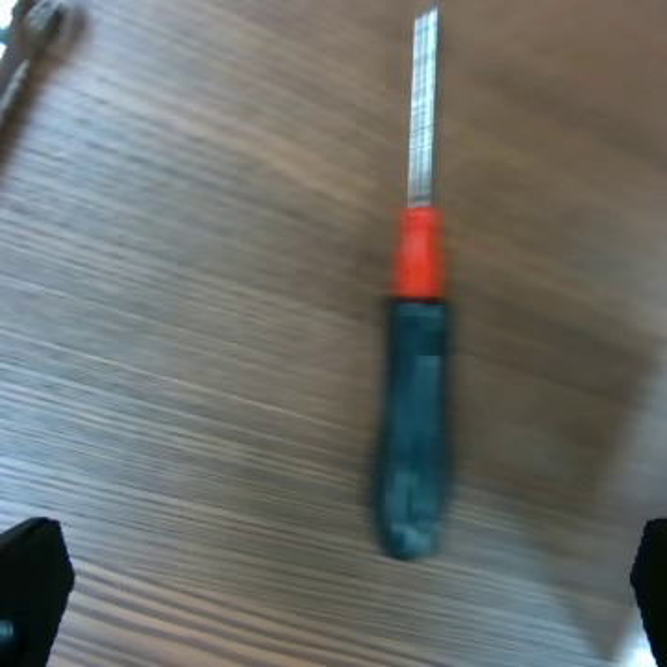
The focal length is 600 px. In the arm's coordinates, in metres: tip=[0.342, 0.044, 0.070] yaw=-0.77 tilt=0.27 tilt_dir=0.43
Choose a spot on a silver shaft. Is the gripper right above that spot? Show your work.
Silver shaft: pixel (423, 95)
Where the gripper would land: (326, 395)
Error right in the picture ≈ 0.025 m
Error up in the picture ≈ 0.083 m
Picture right, in the arm's axes = (cos(yaw), sin(yaw)) = (cos(-0.77), sin(-0.77)) = (0.718, -0.696)
Picture up, in the arm's axes = (-sin(yaw), cos(yaw)) = (0.696, 0.718)
Move = error right × picture right + error up × picture up = 0.025 × (0.718, -0.696) + 0.083 × (0.696, 0.718) = (0.076, 0.042) m
Goal = tip + move = (0.342, 0.044) + (0.076, 0.042) = (0.418, 0.086) m
Distance to move = √(0.076² + 0.042²) = 0.087 m
Lined up (within 0.02 m)? 0.087 ≥ 0.02, so no
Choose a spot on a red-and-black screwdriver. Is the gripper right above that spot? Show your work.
Red-and-black screwdriver: pixel (412, 473)
Where the gripper would land: (326, 395)
Error right in the picture ≈ 0.022 m
Error up in the picture ≈ -0.017 m
Picture right, in the arm's axes = (cos(yaw), sin(yaw)) = (cos(-0.77), sin(-0.77)) = (0.718, -0.696)
Picture up, in the arm's axes = (-sin(yaw), cos(yaw)) = (0.696, 0.718)
Move = error right × picture right + error up × picture up = 0.022 × (0.718, -0.696) + (-0.017) × (0.696, 0.718) = (0.004, -0.028) m
Goal = tip + move = (0.342, 0.044) + (0.004, -0.028) = (0.346, 0.016) m
Distance to move = √(0.004² + (-0.028)²) = 0.028 m
Lined up (within 0.02 m)? 0.028 ≥ 0.02, so no
